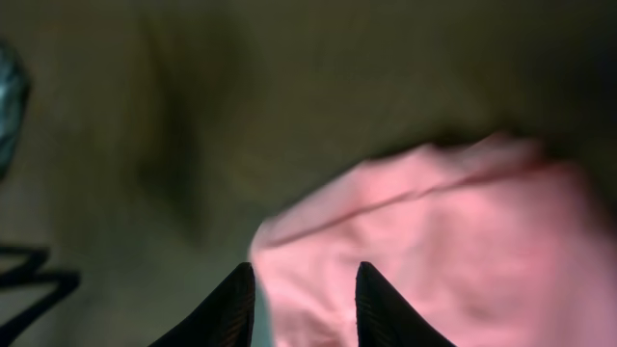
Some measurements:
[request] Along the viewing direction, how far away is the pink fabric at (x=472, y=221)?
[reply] Around 0.211 m
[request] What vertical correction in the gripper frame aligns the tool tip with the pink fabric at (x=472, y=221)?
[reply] Down by 0.047 m
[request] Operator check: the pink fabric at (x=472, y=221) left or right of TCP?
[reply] Right
